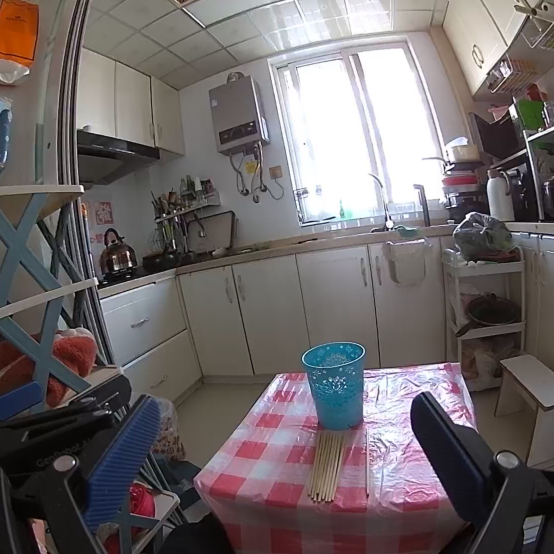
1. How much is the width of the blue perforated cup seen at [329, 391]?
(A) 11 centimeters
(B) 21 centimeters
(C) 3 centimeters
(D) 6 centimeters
A
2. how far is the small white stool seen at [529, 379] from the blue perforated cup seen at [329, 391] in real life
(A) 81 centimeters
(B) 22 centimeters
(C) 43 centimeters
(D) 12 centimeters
A
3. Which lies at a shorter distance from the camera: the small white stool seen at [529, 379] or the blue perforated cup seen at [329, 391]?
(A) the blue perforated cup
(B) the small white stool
A
